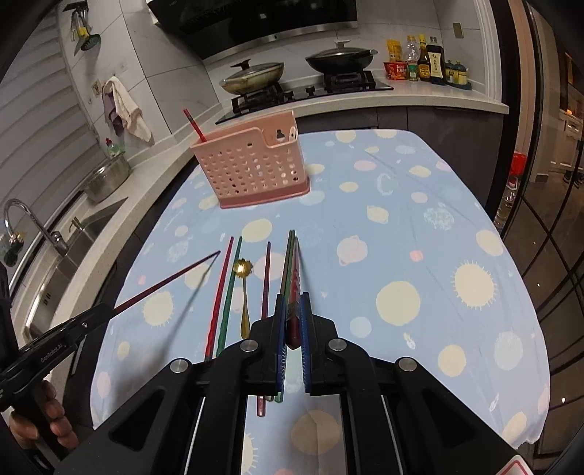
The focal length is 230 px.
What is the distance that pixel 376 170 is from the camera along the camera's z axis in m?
0.407

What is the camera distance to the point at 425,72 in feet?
2.434

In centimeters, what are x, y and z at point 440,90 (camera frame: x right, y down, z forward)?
(62.6, -66.2, 63.5)

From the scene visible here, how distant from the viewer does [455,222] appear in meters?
0.276

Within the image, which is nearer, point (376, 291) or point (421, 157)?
point (376, 291)

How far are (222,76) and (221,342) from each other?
1.433 meters

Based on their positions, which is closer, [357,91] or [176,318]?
[176,318]

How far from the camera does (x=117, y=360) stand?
9.70 inches

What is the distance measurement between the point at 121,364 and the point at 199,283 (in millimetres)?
198

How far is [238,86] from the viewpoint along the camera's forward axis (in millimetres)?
789

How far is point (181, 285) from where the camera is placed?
0.322 metres

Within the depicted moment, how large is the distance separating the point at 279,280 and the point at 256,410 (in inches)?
6.38

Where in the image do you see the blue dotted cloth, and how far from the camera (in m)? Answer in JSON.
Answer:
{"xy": [401, 237], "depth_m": 0.286}

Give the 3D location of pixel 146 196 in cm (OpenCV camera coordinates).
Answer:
(-40.1, -13.5, 51.3)

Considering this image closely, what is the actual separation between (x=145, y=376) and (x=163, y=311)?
10.6cm

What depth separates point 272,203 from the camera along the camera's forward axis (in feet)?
1.343

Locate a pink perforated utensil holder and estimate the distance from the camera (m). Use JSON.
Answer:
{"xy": [253, 166], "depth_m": 0.365}

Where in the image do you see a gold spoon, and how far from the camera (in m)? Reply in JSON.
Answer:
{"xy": [244, 288], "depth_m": 0.294}

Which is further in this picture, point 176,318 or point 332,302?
point 176,318

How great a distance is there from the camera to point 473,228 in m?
0.259
